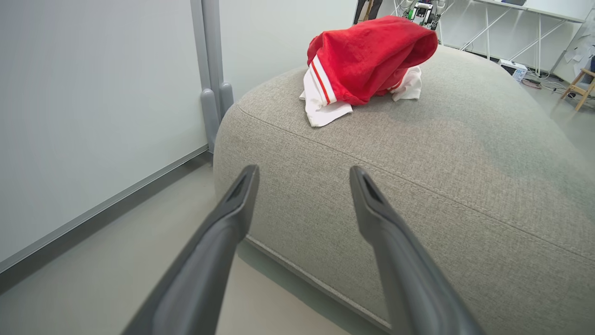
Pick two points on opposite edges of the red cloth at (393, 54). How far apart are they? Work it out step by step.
Physical span ≈ 13.6 cm
Edges: (316, 74), (437, 44)
Apparent span = √((437 − 316)² + (74 − 44)²) = 125 px
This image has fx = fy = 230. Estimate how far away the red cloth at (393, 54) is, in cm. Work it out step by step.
Distance = focal length × physical span / apparent span = 230 × 13.6 / 125 = 25.0 cm
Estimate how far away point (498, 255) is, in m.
0.205
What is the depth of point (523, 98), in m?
0.393
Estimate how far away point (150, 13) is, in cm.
39.7
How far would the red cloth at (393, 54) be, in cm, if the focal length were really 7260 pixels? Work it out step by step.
Distance = focal length × physical span / apparent span = 7260 × 13.6 / 125 = 789.9 cm
